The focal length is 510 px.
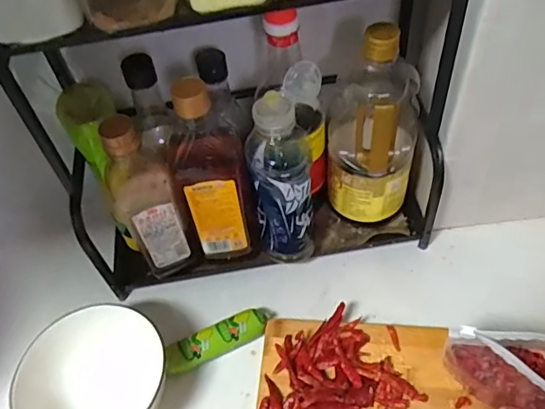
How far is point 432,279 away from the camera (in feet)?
2.144

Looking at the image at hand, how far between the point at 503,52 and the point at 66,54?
46.8 cm

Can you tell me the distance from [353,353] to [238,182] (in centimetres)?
21.9

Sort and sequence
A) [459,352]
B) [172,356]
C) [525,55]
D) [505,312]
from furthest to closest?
[505,312] → [172,356] → [459,352] → [525,55]

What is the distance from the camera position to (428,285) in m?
0.654

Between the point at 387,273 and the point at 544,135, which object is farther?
the point at 387,273

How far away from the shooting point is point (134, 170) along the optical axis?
1.708 ft

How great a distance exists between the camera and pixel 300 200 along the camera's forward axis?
55.3 centimetres

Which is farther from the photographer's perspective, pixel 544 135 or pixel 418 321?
pixel 418 321

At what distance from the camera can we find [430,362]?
54.6cm

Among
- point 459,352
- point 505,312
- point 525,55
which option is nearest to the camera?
point 525,55

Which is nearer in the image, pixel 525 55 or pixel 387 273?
pixel 525 55

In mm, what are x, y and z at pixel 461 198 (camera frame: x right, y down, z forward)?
(228, -7, 617)

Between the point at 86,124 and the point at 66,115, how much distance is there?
22mm

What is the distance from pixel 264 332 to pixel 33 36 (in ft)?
1.240

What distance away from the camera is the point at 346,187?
0.609 m

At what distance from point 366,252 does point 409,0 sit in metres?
0.296

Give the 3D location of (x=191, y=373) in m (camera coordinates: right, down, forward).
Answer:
(-0.092, 0.191, 0.578)

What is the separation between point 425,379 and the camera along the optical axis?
1.756ft

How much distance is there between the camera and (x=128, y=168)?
0.504m

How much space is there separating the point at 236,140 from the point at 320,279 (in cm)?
22.5

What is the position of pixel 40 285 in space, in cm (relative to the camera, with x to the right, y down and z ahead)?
(-30.3, 10.5, 66.9)

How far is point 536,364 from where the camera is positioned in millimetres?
485
